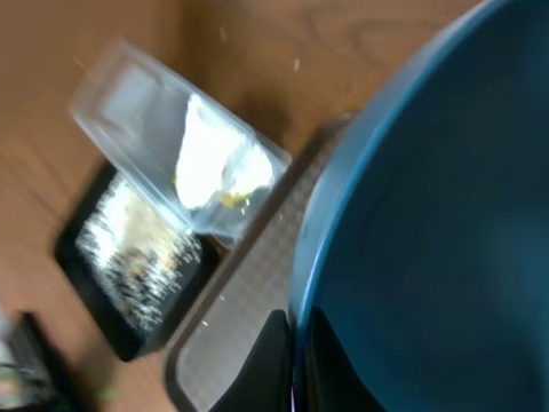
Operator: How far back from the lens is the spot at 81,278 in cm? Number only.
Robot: 59.3
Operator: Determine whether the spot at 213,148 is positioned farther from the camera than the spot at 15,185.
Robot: no
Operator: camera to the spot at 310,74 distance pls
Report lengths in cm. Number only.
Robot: 48.4
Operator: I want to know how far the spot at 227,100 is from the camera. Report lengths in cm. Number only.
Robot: 54.6
